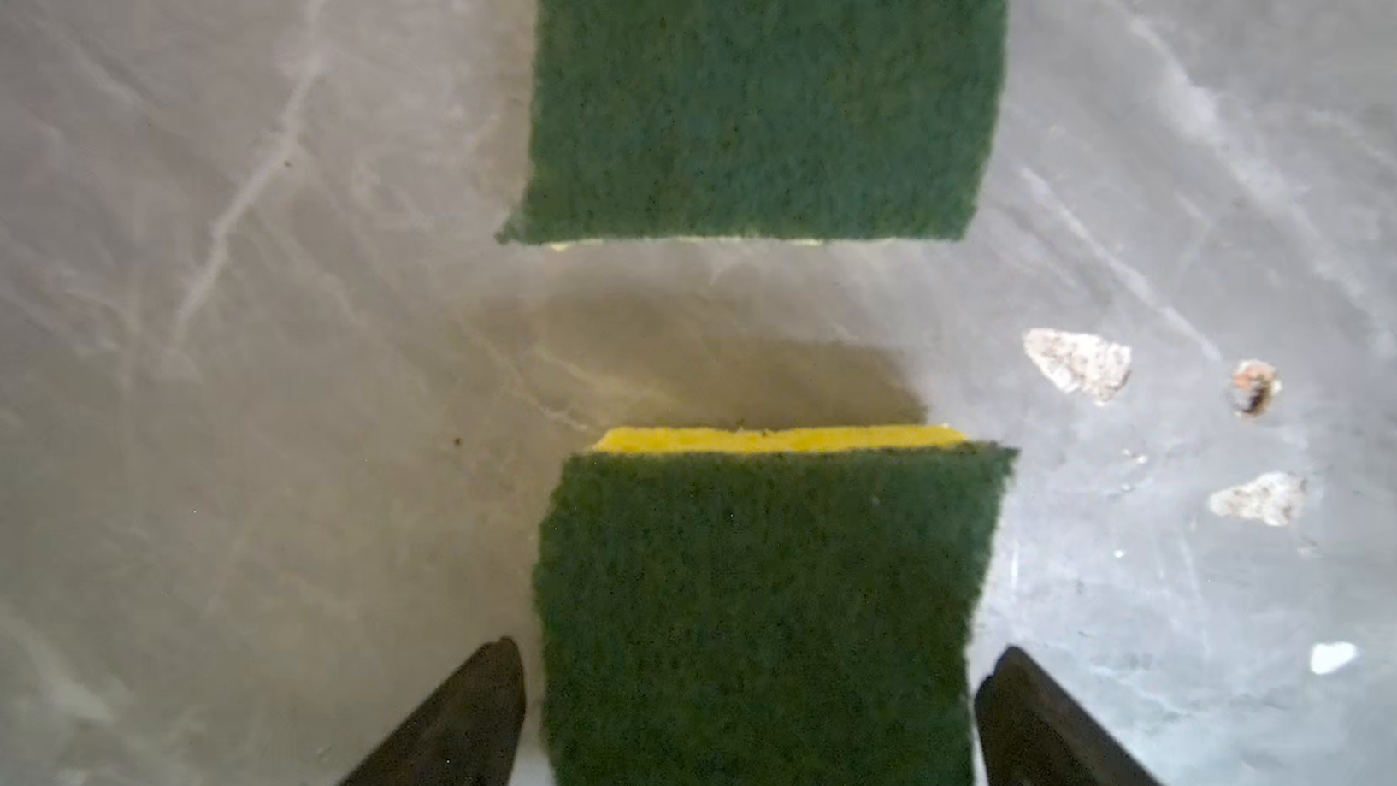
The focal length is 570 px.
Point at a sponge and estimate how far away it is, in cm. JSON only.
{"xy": [773, 3], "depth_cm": 8.0}
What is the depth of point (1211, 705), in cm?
12.0
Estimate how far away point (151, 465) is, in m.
0.095
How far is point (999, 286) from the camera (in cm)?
10.6
